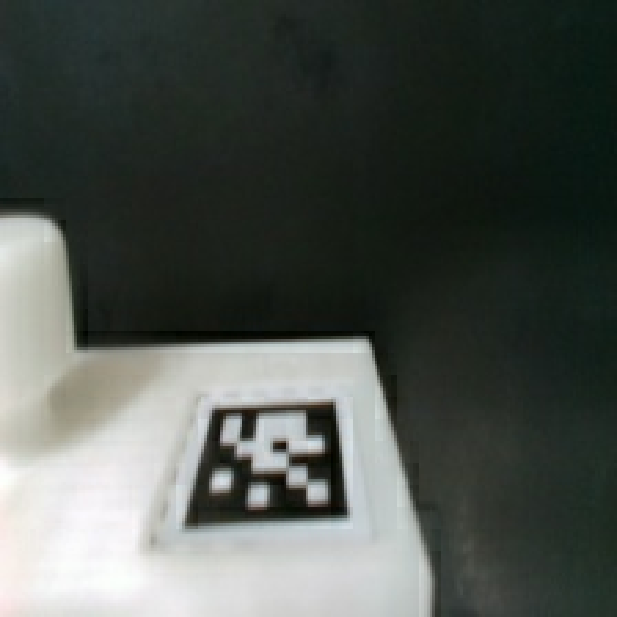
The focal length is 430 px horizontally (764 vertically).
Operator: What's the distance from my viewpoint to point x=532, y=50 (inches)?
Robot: Point x=532, y=50 sits about 3.6 inches away.
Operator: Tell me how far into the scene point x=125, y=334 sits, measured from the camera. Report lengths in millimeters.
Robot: Its depth is about 97 millimeters.
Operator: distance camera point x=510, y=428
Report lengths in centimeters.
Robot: Point x=510, y=428 sits about 10.4 centimeters away.
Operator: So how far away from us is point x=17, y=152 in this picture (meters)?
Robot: Estimated at 0.091 meters.
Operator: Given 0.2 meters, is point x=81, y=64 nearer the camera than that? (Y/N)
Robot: Y
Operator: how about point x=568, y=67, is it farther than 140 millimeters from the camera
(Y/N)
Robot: N
